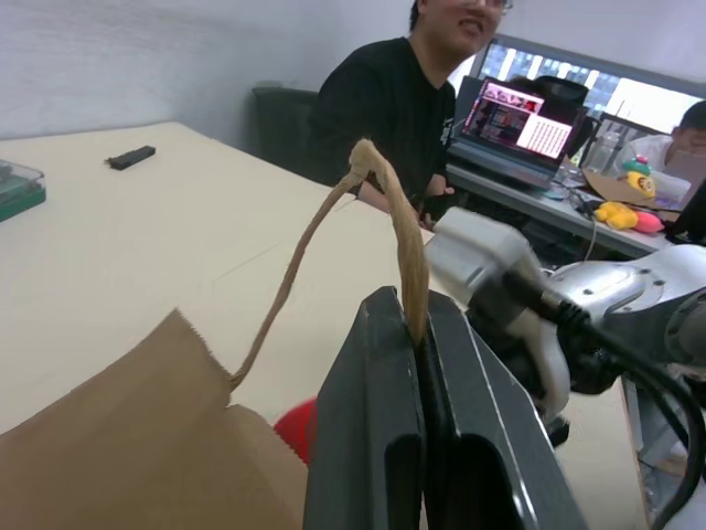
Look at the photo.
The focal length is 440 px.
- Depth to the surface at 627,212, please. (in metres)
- roughly 1.091 m
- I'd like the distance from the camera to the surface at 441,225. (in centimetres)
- roughly 19.2 cm
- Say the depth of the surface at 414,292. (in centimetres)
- roughly 7.5 cm
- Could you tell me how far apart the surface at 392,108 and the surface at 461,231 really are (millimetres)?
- roughly 798 mm
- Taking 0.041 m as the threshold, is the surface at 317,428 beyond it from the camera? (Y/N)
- Y
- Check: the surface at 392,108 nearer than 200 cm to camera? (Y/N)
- Y
